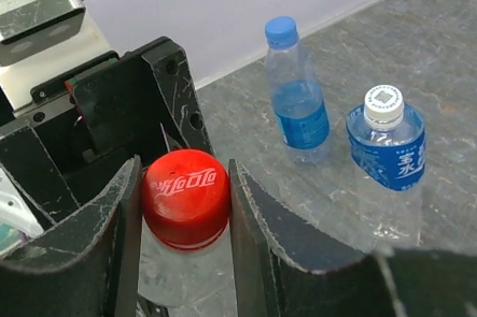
the blue-capped bottle near <298, 106> distance from viewpoint: 48.8 cm
farther target (the blue cap near <282, 28>, the white cap near <384, 105>): the blue cap
the white cap near <384, 105> distance from the blue-capped bottle near <298, 106>: 14.8 cm
the blue cap near <282, 28> ↔ the red cap near <186, 192> distance: 33.5 cm
